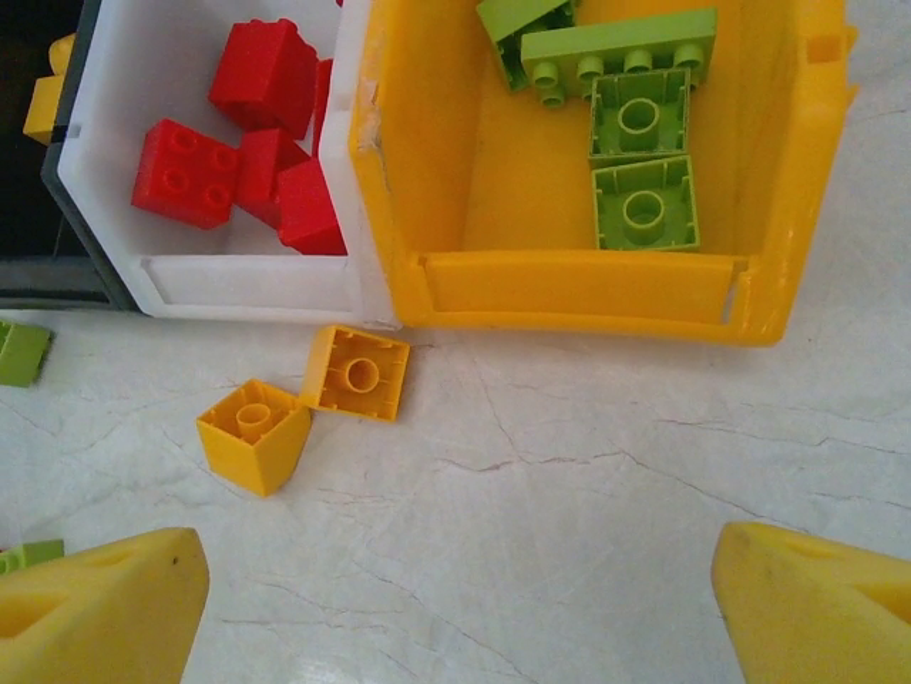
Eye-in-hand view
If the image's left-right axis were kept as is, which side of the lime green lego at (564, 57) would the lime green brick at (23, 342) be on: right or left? left
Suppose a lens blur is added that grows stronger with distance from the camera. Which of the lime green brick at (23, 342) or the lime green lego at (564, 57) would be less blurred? the lime green lego
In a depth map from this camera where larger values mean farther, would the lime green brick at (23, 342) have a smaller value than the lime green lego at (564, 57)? no
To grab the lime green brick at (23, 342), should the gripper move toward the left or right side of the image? left
